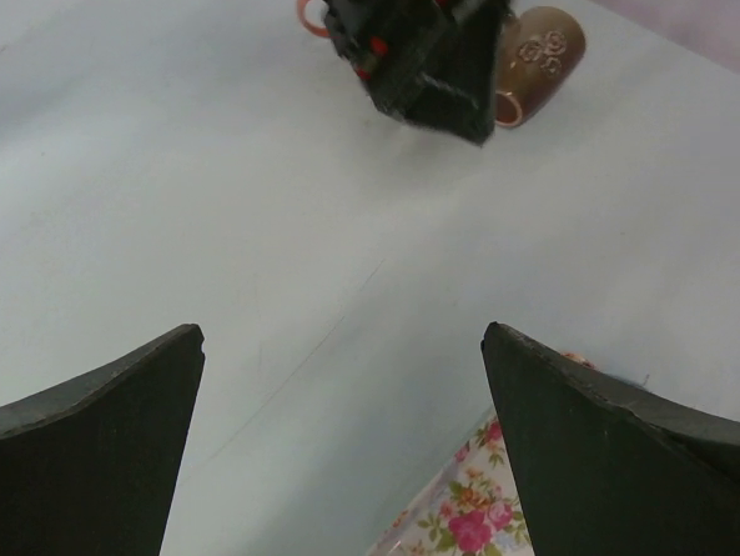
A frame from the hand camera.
Operator: Would the right arm have the shorter reach to the brown mug, if arms stood at the photo's left and right edges?
Robot: Yes
Operator: If a vertical line through the gripper splits the frame and I delete the piece holding the brown mug, is it the left or right piece that gets deleted?
Robot: Right
